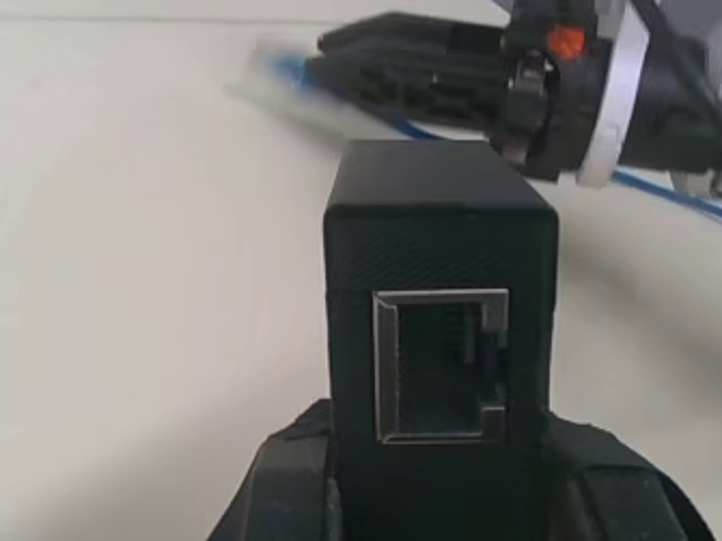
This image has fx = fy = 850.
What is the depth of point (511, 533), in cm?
8.1
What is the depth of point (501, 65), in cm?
30.3
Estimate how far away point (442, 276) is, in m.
0.08
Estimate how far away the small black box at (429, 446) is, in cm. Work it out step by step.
Actual size: about 1.9 cm
Edges: (335, 446), (542, 446)
Size in the image = 542 - 335 = 207 px
Distance = focal length * actual size / size in the image = 850 * 1.9 / 207 = 7.8 cm
